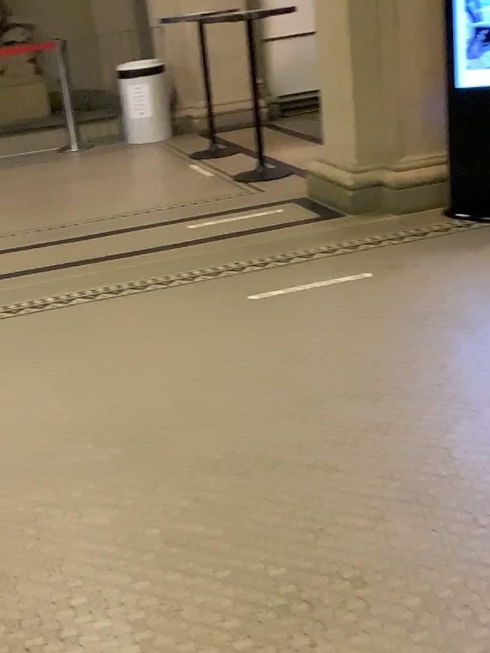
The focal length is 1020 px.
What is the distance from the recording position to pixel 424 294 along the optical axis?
4341mm

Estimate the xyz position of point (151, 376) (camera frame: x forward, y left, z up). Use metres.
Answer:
(3.75, 0.35, -0.18)

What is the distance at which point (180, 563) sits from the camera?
2.51m

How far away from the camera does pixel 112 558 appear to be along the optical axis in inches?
101

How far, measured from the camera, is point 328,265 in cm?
493

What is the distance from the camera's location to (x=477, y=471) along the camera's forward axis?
2.82 meters

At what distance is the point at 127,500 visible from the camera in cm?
284

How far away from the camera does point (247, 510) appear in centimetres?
273

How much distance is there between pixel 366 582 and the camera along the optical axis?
2357 millimetres

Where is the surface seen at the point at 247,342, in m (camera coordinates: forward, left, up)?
(3.99, -0.01, -0.06)

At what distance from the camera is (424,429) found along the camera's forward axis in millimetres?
3108
